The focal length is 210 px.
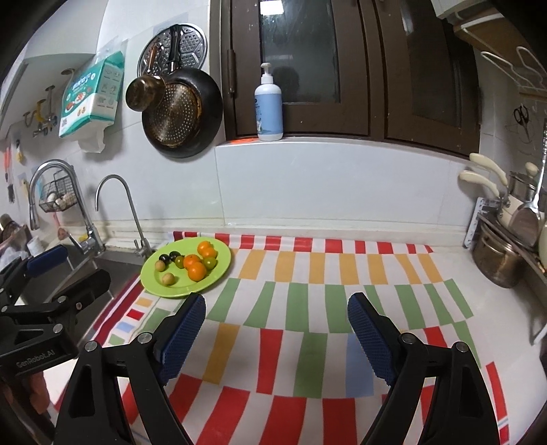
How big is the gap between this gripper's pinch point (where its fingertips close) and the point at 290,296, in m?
0.252

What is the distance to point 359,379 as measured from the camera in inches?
8.57

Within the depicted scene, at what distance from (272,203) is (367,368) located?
1.297 feet

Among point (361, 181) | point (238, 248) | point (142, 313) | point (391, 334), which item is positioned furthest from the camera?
point (238, 248)

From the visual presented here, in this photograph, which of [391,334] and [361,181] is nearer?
[391,334]

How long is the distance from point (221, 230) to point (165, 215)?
0.612ft

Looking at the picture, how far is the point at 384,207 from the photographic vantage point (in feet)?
1.521

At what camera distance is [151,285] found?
1.224 feet

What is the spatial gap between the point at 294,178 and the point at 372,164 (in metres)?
0.179

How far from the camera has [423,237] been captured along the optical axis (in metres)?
0.464

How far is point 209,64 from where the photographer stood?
0.343m

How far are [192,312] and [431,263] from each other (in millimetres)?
519

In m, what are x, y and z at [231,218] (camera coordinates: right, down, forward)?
(-0.114, -0.044, 0.530)

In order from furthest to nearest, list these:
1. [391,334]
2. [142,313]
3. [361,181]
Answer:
1. [361,181]
2. [142,313]
3. [391,334]

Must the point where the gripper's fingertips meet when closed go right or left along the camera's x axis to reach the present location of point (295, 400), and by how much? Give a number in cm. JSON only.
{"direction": "right", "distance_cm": 2.2}

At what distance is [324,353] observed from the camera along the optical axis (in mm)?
263

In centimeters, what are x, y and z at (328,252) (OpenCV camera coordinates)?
(12.2, 4.1, 48.3)

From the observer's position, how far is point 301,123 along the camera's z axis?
17.92 inches

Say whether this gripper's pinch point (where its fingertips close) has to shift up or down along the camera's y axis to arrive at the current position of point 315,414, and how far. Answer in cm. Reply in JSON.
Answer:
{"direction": "down", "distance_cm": 17.8}

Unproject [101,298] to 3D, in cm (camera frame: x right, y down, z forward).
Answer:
(-40.8, 14.7, 34.9)

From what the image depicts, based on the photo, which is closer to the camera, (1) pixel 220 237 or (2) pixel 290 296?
(2) pixel 290 296

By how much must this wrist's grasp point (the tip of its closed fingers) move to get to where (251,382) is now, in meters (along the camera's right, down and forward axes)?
(-0.034, 0.157, 0.098)

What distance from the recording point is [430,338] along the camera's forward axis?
24.8 centimetres

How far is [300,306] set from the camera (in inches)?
13.68

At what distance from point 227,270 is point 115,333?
0.278 m

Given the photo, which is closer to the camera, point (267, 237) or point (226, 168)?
point (226, 168)

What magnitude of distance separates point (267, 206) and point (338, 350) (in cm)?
35.3
